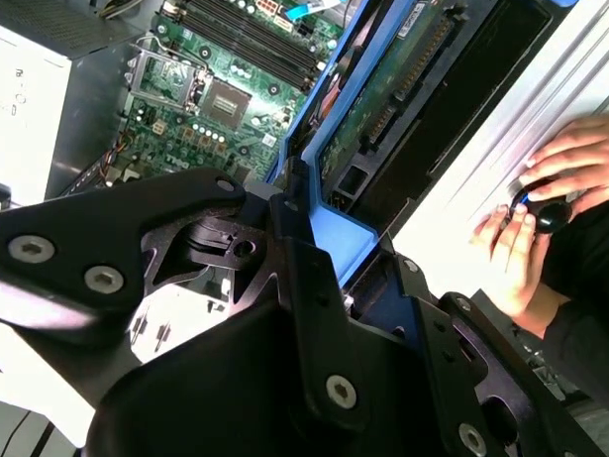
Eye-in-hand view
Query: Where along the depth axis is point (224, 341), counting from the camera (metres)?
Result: Looks like 0.072 m.
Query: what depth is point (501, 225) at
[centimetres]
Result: Approximately 47.9 cm.
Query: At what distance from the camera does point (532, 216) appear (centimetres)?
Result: Maybe 45.0 cm.
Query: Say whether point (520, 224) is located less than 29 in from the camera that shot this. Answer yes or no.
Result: Yes.
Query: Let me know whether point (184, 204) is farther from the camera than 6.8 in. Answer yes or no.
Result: No.
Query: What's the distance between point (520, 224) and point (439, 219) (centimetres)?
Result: ~9.3 cm
